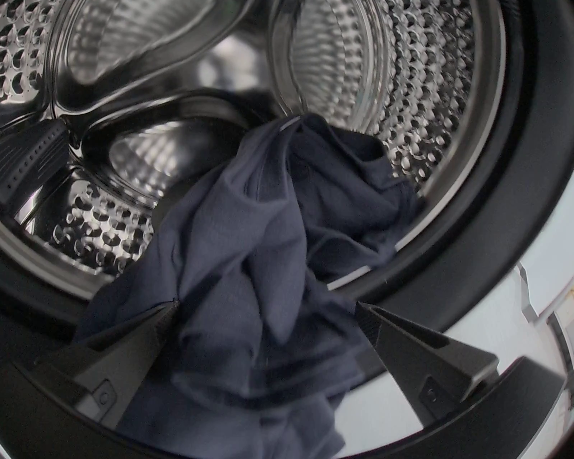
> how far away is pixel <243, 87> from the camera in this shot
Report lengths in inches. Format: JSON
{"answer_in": 6.9}
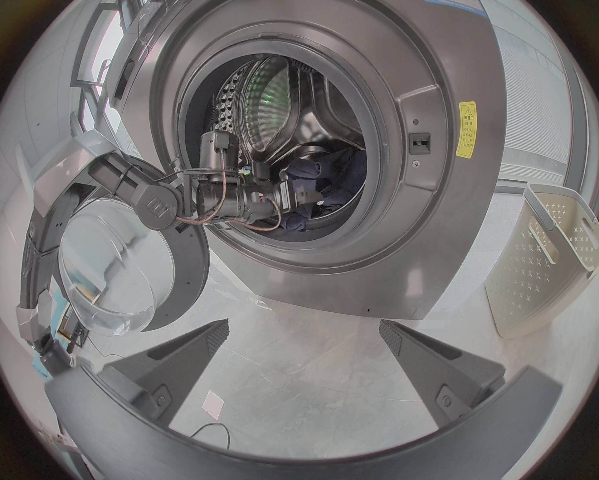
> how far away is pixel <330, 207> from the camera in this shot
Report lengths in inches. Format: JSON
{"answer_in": 13.9}
